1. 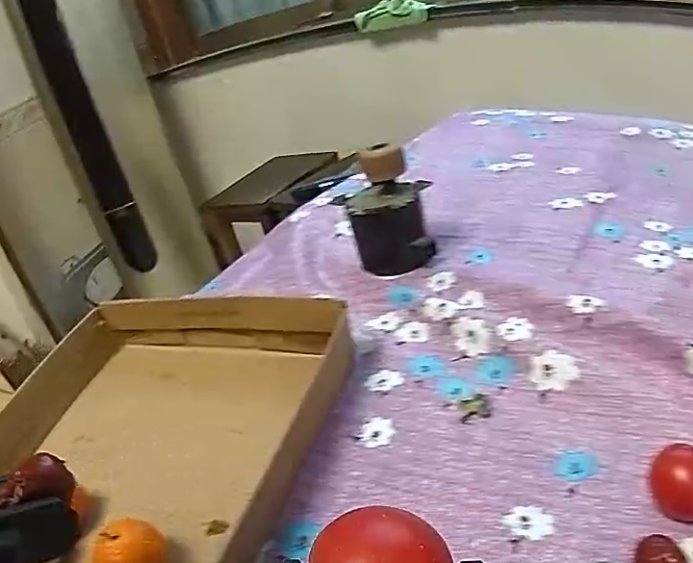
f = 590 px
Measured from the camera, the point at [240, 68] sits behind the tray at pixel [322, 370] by 59.5 inches.
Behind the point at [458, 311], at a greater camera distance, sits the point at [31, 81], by 53.7 inches.
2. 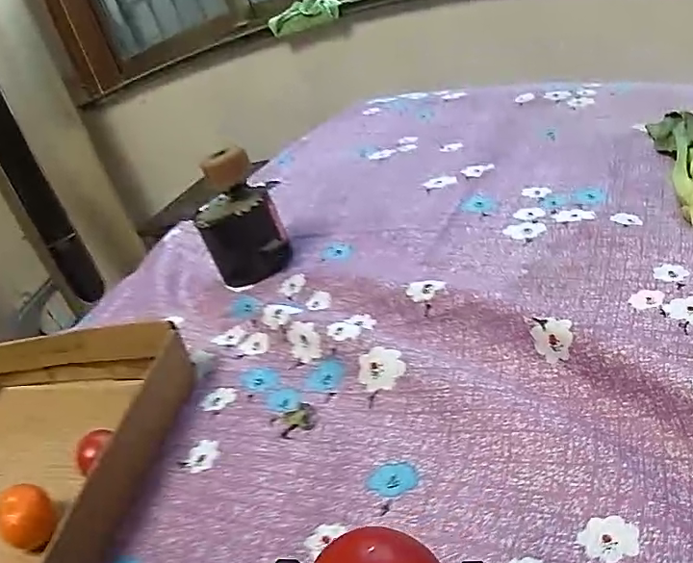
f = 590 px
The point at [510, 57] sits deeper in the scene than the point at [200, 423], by 36.7 inches.
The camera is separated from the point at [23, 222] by 71.7 inches.
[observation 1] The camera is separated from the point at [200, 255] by 83.5 inches.
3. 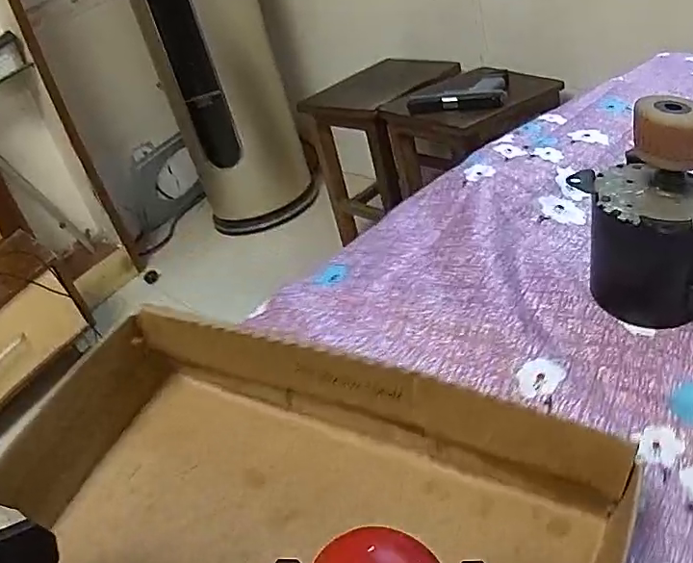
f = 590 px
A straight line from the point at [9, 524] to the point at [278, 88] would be 71.8 inches long.
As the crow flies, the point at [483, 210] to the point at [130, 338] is 7.2 inches.
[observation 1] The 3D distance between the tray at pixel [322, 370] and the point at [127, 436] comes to 5.3 inches.
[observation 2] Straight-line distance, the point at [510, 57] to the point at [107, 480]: 49.1 inches.
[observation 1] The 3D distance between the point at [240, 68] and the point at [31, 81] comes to 27.6 inches.
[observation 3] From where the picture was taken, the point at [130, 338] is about 9.4 inches away.
